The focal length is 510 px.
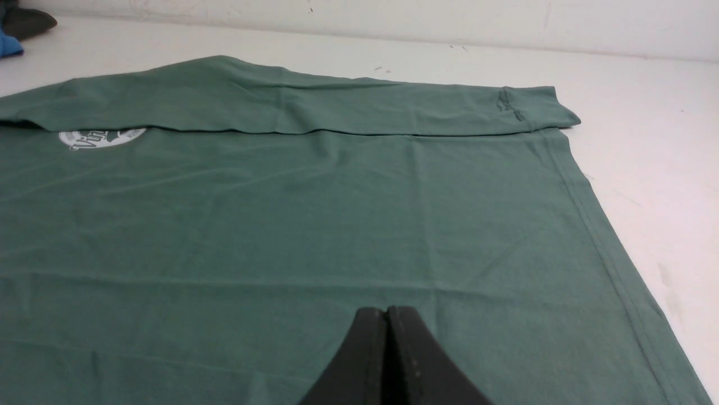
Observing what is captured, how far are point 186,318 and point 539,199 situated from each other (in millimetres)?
287

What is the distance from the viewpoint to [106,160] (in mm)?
436

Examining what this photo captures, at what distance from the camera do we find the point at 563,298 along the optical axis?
0.330 m

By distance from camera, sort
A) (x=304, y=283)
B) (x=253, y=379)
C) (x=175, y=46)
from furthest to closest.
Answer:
(x=175, y=46) → (x=304, y=283) → (x=253, y=379)

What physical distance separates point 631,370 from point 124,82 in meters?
0.548

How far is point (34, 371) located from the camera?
27.1cm

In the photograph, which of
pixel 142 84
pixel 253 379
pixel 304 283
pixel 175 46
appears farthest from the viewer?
pixel 175 46

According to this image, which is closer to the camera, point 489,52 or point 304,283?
point 304,283

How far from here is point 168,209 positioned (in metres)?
0.386

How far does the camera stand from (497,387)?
27.0 cm

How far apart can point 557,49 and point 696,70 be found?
18.4cm

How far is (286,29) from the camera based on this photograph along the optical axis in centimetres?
78.1

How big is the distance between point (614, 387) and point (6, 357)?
1.081 feet

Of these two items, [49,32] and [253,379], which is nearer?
[253,379]

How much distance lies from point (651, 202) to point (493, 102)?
0.218 meters

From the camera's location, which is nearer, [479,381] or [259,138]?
[479,381]

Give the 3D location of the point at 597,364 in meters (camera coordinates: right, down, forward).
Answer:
(0.128, 0.086, 0.289)

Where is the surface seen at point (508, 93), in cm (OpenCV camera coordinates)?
(16.3, -14.0, 60.3)

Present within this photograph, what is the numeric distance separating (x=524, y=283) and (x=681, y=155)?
0.893 feet

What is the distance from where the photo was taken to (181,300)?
312mm

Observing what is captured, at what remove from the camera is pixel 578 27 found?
2.386 feet

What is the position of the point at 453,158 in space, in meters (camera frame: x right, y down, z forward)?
(0.078, -0.050, 0.474)

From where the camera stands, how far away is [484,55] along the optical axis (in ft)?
2.348
